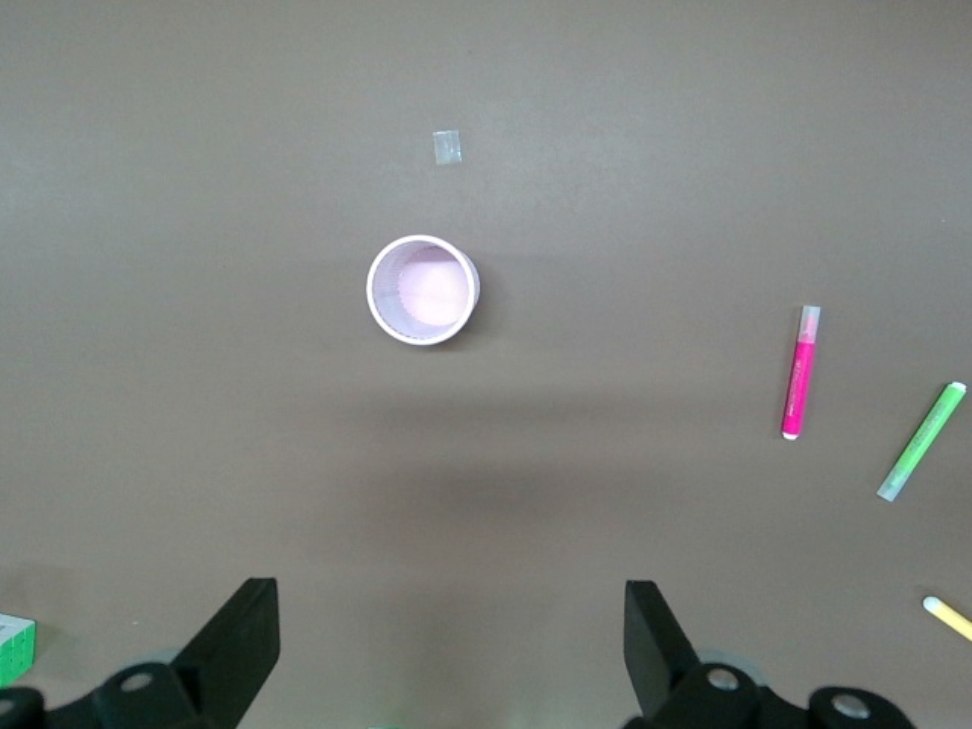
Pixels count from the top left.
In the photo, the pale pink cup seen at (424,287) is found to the left of the gripper.
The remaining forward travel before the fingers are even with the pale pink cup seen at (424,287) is 42.1cm.
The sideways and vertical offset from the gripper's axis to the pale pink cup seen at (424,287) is 5.5cm left and 10.7cm up.
